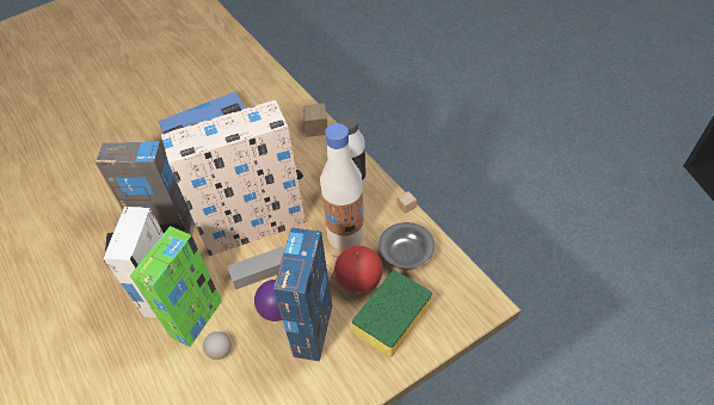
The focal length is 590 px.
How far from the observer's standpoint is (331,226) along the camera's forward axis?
90.1 centimetres

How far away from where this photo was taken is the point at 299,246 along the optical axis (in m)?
0.715

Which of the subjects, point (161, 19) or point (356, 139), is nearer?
point (356, 139)

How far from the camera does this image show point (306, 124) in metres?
1.076

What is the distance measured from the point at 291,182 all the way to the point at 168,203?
0.203 meters

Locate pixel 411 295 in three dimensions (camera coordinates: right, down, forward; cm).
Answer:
(7.7, 13.3, 84.2)

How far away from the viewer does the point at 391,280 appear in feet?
2.820

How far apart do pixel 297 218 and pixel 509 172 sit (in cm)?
107.2

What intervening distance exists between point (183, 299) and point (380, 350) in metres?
0.281

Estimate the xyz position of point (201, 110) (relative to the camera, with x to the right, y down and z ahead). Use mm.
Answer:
(-292, -172, 1109)

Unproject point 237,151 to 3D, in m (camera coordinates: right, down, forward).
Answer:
(-0.163, -0.069, 0.801)

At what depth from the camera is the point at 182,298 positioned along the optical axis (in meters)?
0.779

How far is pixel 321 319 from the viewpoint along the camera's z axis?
0.800 meters

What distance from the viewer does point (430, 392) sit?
4.691 feet

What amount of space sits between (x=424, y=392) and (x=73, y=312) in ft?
2.829

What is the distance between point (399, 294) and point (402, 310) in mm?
25

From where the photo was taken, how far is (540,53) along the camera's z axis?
2209mm

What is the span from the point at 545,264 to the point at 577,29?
3.529 feet

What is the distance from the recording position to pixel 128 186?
0.891m
